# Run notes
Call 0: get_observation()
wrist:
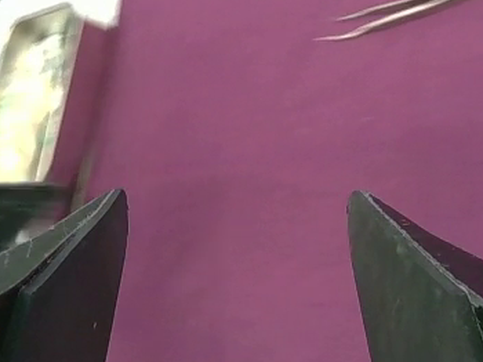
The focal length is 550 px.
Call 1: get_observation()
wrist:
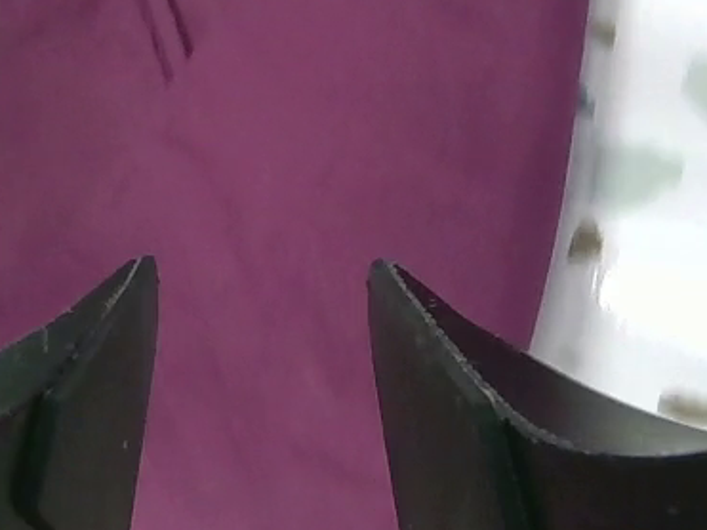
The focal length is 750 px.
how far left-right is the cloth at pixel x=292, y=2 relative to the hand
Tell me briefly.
About 0.9cm to the right, I think.
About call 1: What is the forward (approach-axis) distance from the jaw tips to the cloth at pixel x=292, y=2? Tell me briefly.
Looks like 12.6cm.
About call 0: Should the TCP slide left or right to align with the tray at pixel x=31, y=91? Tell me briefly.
Left, judging by the image.
